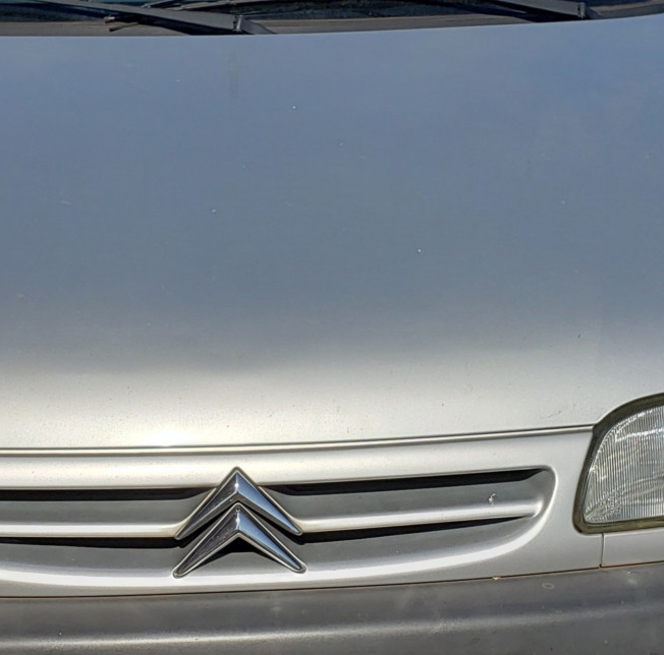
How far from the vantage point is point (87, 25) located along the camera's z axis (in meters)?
2.49

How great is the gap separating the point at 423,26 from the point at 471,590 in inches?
43.2

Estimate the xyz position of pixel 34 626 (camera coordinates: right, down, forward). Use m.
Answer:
(-0.35, 0.35, 1.74)

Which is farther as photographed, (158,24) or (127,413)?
(158,24)

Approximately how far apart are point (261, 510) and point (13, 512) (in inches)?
11.8

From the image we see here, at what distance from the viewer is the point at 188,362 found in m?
1.77

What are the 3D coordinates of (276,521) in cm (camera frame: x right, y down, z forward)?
(-7, 23, 177)

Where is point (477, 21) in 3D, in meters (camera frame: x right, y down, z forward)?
(0.25, -0.53, 2.56)

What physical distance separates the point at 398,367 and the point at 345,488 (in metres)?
0.16

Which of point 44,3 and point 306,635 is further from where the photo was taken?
point 44,3

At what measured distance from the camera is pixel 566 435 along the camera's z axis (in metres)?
1.82

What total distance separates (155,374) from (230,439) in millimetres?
119

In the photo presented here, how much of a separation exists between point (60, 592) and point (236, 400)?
12.3 inches

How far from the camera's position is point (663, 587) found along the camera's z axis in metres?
1.84

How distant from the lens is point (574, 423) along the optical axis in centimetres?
182

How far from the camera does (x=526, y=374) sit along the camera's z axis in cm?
181

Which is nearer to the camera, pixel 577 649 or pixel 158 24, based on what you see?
pixel 577 649

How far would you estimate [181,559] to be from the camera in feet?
5.83

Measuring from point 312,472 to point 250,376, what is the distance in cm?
13

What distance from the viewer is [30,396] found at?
176 cm

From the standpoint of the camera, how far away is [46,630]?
1.74 metres
